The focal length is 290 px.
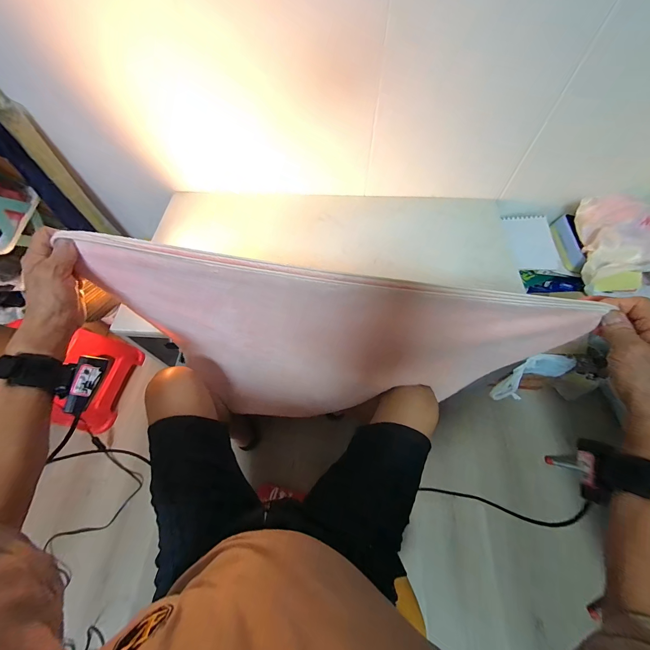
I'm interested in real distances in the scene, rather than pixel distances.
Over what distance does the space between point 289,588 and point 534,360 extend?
89.9 cm

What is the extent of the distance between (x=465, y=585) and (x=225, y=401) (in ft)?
2.636

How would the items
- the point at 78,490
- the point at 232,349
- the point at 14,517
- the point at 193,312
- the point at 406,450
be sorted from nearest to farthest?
the point at 14,517, the point at 193,312, the point at 406,450, the point at 232,349, the point at 78,490

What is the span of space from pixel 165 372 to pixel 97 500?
2.010 ft

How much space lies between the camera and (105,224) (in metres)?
0.964

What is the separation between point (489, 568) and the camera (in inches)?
31.00

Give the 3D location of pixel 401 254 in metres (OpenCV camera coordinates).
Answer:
(0.205, -0.190, 0.766)

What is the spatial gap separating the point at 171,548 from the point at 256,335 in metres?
0.378

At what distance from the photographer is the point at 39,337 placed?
32.5 cm

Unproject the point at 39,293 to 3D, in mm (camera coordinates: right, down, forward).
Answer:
(-325, -36, 325)

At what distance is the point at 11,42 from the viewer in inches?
30.70

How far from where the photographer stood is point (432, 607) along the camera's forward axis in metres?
0.740

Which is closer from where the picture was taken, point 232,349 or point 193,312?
point 193,312

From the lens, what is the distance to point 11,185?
743 mm

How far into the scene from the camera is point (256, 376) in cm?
72.4

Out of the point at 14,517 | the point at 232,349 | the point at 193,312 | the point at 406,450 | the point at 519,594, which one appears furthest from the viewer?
the point at 519,594

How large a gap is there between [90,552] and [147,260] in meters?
0.925

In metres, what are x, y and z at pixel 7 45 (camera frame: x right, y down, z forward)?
(-0.877, -0.772, 0.788)

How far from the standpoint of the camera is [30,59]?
80.2cm

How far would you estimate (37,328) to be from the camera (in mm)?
324

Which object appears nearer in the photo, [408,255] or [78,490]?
[408,255]

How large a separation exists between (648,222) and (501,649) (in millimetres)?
1088

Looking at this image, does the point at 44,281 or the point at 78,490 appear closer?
the point at 44,281
